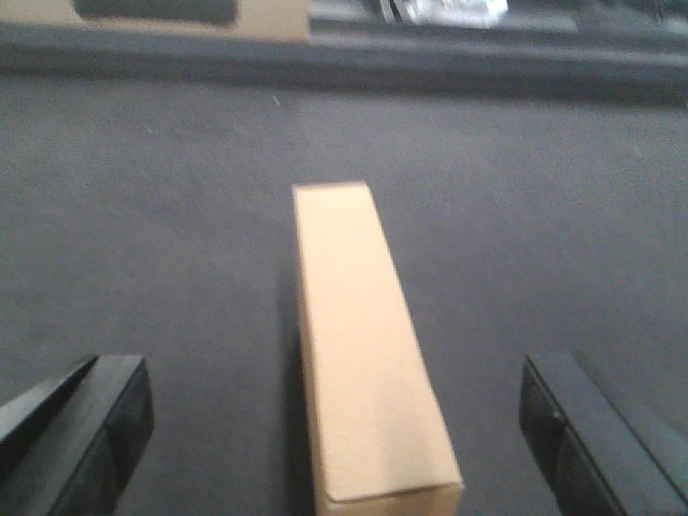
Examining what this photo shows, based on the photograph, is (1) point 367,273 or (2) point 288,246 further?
(2) point 288,246

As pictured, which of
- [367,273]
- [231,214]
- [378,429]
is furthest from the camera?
[231,214]

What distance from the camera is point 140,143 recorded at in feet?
2.437

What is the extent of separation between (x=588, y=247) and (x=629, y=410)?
0.579 meters

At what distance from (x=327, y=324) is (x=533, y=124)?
733 mm

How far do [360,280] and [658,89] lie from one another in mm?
844

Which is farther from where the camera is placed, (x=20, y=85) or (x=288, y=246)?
(x=20, y=85)

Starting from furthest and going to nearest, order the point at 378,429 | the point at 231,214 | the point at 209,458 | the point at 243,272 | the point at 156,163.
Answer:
1. the point at 156,163
2. the point at 231,214
3. the point at 243,272
4. the point at 209,458
5. the point at 378,429

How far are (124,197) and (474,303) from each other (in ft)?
1.375

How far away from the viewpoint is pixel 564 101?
93.3 centimetres

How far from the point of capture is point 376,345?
283 millimetres

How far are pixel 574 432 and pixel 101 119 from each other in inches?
32.36

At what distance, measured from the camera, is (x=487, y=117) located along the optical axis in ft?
2.973

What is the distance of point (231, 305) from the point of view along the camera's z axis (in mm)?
507

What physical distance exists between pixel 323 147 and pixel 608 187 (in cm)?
40.1

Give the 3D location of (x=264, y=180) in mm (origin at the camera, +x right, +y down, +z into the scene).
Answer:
(-91, -71, 690)

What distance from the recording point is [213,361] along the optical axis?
0.454m

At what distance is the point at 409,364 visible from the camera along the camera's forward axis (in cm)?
27.4

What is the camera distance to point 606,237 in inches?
25.40

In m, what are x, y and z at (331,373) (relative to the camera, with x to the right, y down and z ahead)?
(-0.002, 0.069, 0.266)

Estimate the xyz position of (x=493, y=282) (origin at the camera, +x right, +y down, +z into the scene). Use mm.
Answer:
(168, 50, 564)

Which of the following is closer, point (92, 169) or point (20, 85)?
point (92, 169)

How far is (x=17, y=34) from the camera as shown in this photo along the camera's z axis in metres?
0.850
